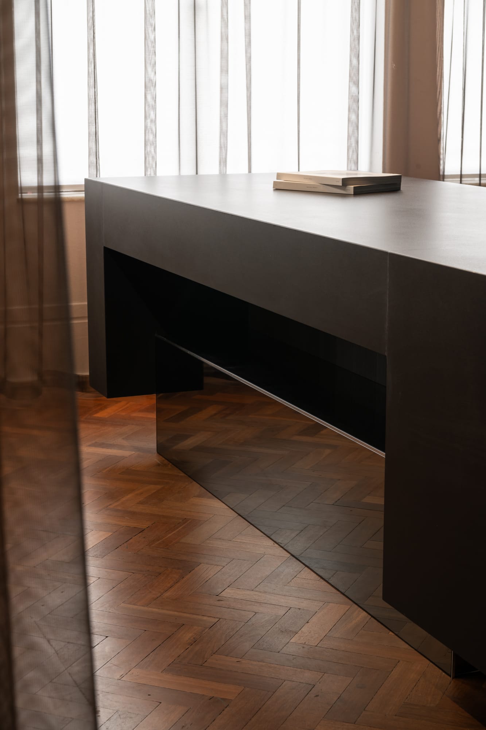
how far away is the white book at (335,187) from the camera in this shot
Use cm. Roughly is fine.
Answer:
329 cm
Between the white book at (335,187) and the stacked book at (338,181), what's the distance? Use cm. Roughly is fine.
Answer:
2 cm
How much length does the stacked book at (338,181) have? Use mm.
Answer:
322 mm
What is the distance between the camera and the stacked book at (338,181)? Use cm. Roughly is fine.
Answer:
327 cm
